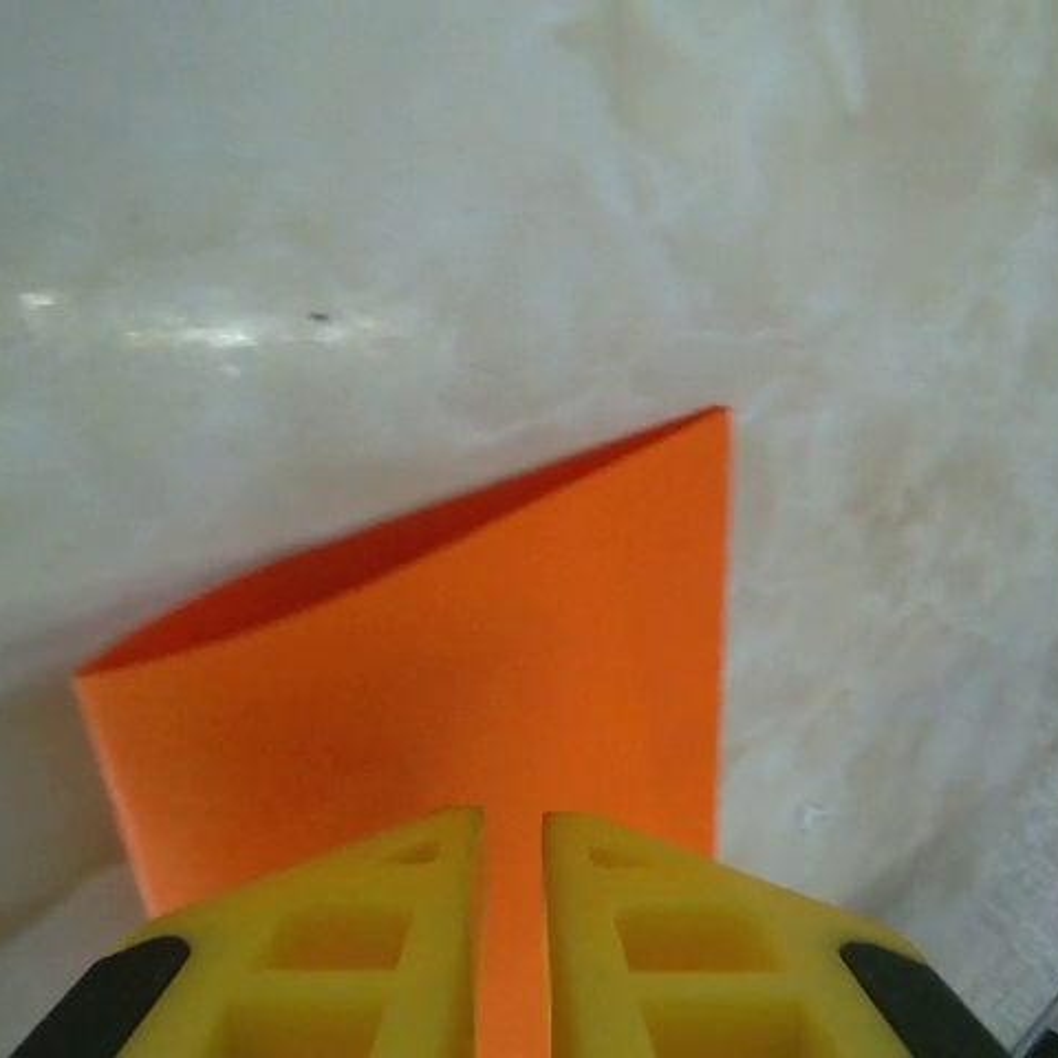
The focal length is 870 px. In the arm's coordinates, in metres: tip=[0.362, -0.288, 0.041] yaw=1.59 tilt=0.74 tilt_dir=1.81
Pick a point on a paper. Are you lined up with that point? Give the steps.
Paper: pixel (479, 640)
Spot straight below the gripper: (402, 769)
Gap right in the image ~ 0.012 m
Gap up in the image ~ 0.015 m
Image right, in the arm's axes = (cos(yaw), sin(yaw)) = (cos(1.59), sin(1.59)) = (-0.019, 1.000)
Image up, in the arm's axes = (-sin(yaw), cos(yaw)) = (-1.000, -0.019)
Move = gap right * image right + gap up * image up = 0.012 * (-0.019, 1.000) + 0.015 * (-1.000, -0.019) = (-0.015, 0.012) m
New position = tip + move = (0.362, -0.288) + (-0.015, 0.012) = (0.347, -0.276) m
Distance to move = sqrt((-0.015)**2 + 0.012**2) = 0.019 m
Lined up (within 0.02 m)? 0.019 < 0.02, so yes
